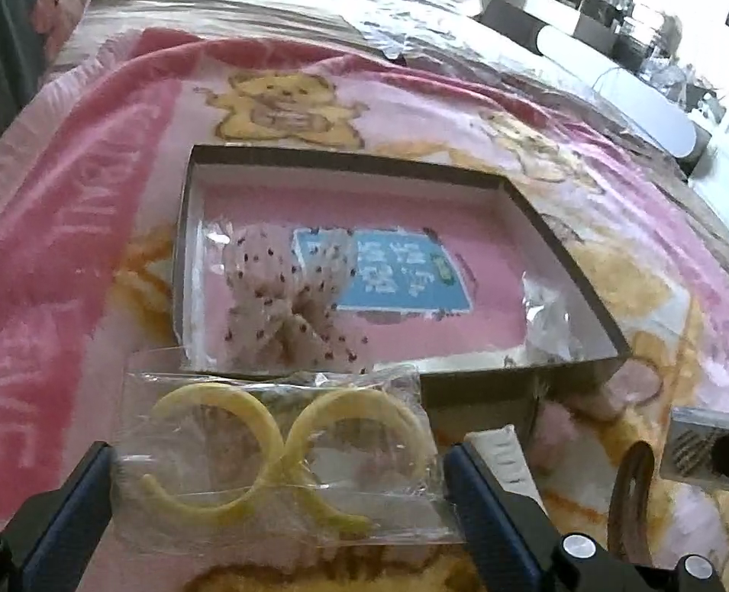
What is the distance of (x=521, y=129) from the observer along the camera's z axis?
0.704 meters

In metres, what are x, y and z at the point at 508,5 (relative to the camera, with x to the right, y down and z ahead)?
(0.943, -1.731, 2.353)

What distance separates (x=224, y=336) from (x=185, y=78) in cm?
43.3

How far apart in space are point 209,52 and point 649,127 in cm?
182.9

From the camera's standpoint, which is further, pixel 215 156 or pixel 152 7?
pixel 152 7

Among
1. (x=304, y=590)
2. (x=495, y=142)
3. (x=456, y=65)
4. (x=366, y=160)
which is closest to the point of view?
(x=304, y=590)

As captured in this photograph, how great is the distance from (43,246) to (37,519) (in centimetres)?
27.9

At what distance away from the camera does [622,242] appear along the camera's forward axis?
530 millimetres

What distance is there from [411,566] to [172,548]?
14.2 centimetres

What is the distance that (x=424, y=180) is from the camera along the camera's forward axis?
0.432m

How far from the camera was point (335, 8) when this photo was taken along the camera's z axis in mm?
1127

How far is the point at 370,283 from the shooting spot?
0.329 metres

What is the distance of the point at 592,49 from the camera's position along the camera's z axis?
188.9 cm

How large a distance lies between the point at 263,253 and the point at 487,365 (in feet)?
0.529

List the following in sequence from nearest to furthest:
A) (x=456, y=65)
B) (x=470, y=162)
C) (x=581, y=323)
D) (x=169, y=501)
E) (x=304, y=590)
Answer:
(x=169, y=501), (x=304, y=590), (x=581, y=323), (x=470, y=162), (x=456, y=65)

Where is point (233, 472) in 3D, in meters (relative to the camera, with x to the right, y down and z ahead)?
(-0.030, 0.041, 0.101)

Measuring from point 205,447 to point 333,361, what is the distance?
148 mm

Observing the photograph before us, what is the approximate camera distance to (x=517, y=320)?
348mm

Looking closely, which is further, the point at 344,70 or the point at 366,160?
the point at 344,70

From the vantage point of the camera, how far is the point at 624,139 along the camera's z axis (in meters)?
0.936

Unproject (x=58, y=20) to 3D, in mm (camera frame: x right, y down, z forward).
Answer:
(-300, -301, 353)

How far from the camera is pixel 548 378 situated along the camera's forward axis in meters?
0.276

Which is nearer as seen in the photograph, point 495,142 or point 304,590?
point 304,590
